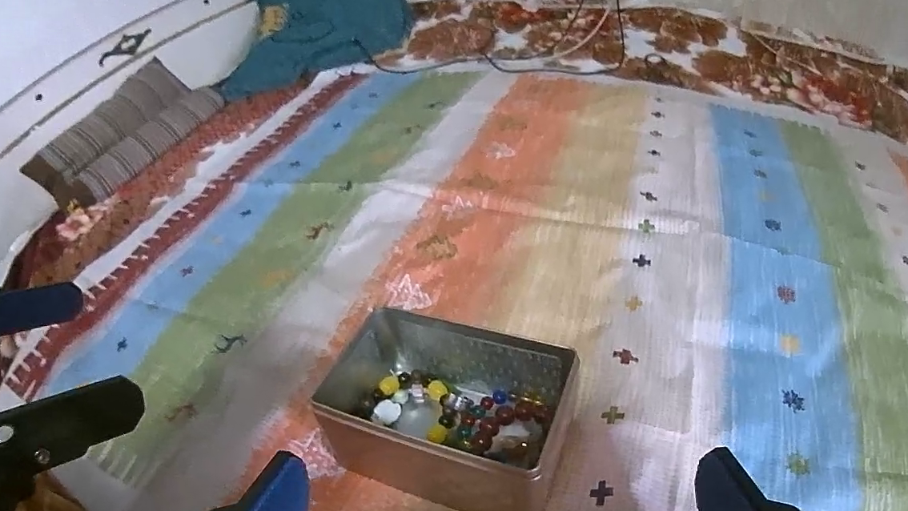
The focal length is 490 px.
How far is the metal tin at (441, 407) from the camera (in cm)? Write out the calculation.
True span ≈ 11.2 cm
Opposite edges: (418, 496), (464, 325)
Span in the image = √((464 − 418)² + (496 − 325)²) = 177 px
Distance from the camera = focal length × true span ÷ span in the image = 490 × 11.2 ÷ 177 = 31.0 cm
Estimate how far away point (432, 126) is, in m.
0.64
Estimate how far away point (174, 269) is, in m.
0.46
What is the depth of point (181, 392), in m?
0.34
